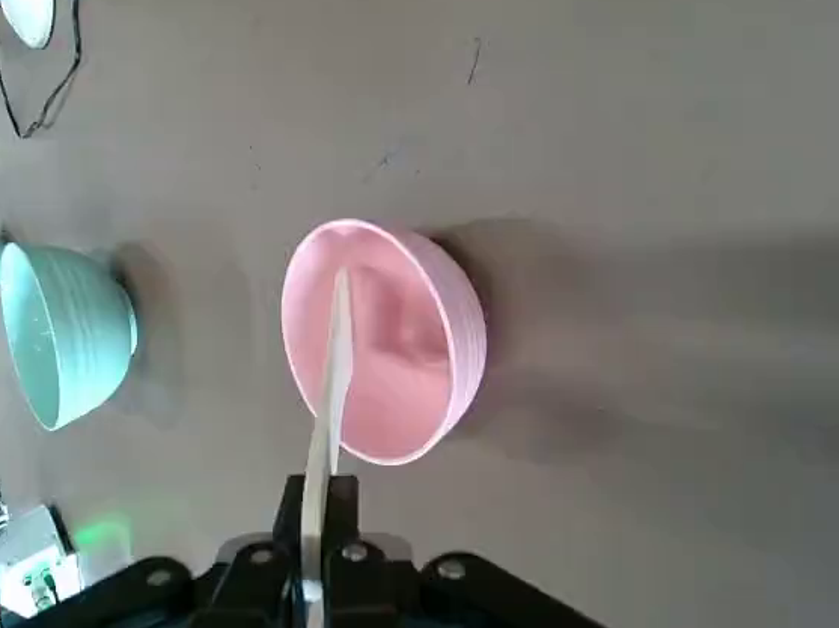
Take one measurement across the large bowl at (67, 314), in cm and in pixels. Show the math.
Real span ~ 16.9 cm
Edge pixels: (53, 247), (89, 410)
Span in the image = sqrt((89 - 53)**2 + (410 - 247)**2) = 167 px
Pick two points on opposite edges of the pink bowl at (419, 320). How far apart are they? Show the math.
Real span ~ 11.8 cm
Edge pixels: (300, 246), (459, 419)
Span in the image = sqrt((459 - 300)**2 + (419 - 246)**2) = 235 px
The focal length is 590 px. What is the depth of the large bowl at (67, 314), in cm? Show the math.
Depth = focal length * real span / span in the image = 590 * 16.9 / 167 = 59.7 cm
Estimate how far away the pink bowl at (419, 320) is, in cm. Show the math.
Depth = focal length * real span / span in the image = 590 * 11.8 / 235 = 29.6 cm
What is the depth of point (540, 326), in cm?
27.1
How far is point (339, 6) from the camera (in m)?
0.330
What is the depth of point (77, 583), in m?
1.068
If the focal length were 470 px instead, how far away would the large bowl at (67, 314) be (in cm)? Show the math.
Depth = focal length * real span / span in the image = 470 * 16.9 / 167 = 47.6 cm
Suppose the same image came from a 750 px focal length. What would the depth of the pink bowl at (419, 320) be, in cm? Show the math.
Depth = focal length * real span / span in the image = 750 * 11.8 / 235 = 37.7 cm
